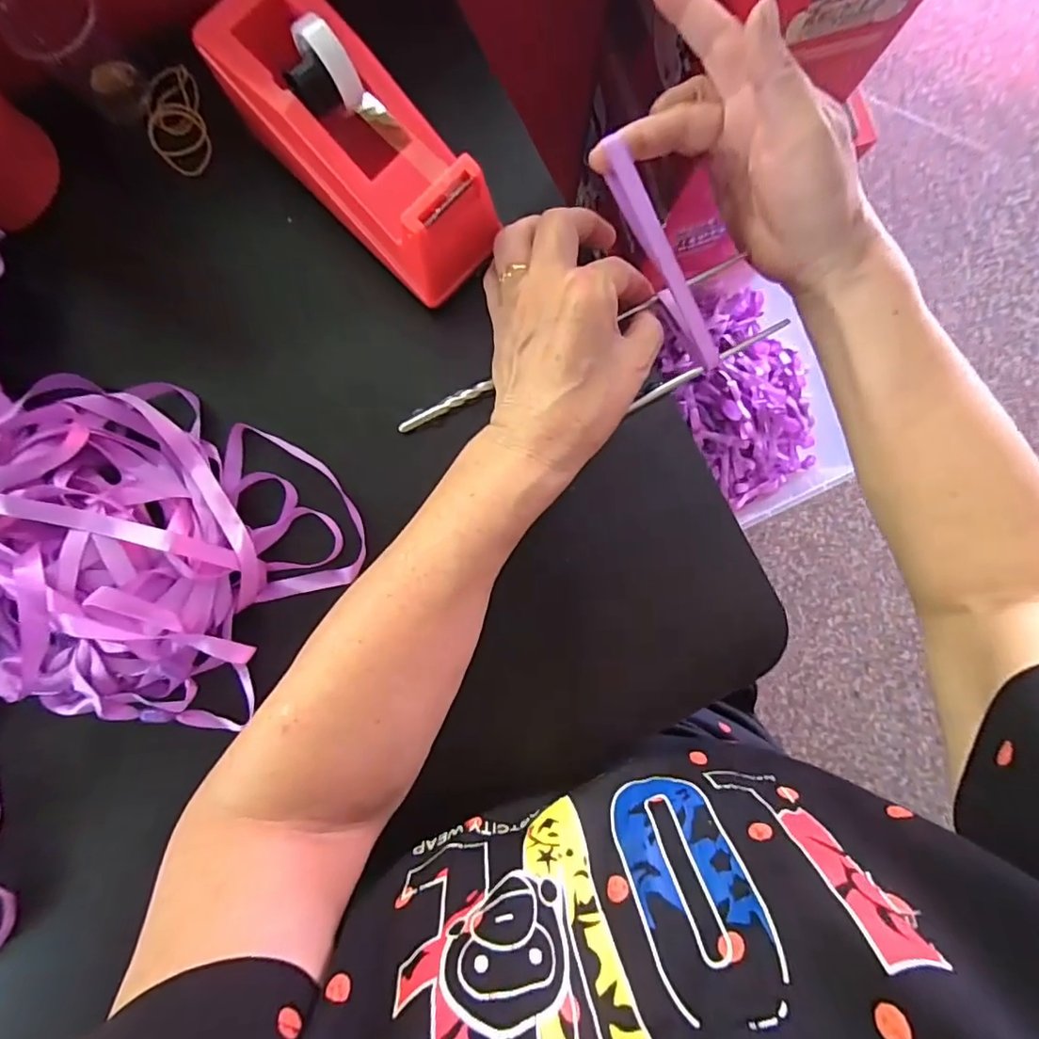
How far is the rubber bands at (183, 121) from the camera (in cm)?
31.5
